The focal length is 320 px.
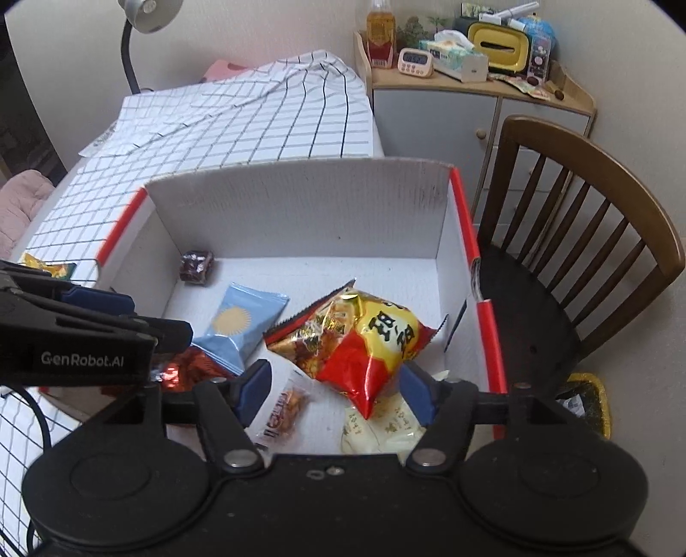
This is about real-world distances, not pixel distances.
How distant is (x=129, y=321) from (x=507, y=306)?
0.657 metres

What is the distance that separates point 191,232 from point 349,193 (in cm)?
16.4

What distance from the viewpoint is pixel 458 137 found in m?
0.635

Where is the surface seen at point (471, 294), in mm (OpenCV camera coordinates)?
(75, 1, 166)

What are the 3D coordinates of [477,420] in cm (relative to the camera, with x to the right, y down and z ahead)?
(4.2, 3.8, 8.3)

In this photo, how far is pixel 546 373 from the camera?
51.1 centimetres

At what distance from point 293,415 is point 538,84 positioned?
908mm

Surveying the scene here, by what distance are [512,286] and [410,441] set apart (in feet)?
1.928

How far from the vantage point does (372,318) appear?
191mm

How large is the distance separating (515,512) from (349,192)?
9.51 inches

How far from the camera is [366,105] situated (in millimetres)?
525

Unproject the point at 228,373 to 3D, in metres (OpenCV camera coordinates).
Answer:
(-0.084, 0.063, 0.232)

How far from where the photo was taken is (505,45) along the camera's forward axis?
0.545 meters

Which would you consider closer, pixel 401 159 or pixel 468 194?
pixel 401 159

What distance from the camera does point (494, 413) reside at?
0.082m

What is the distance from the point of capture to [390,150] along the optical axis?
26.17 inches

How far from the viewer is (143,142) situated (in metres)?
0.551

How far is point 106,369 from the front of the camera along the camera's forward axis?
87 mm

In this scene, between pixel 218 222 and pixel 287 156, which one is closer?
pixel 218 222

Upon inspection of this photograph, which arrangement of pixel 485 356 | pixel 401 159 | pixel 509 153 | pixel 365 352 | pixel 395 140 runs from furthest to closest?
pixel 395 140 → pixel 509 153 → pixel 401 159 → pixel 365 352 → pixel 485 356

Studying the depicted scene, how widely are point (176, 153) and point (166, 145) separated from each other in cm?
6.8

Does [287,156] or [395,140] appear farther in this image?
[395,140]

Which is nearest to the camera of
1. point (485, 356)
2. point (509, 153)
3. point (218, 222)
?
point (485, 356)
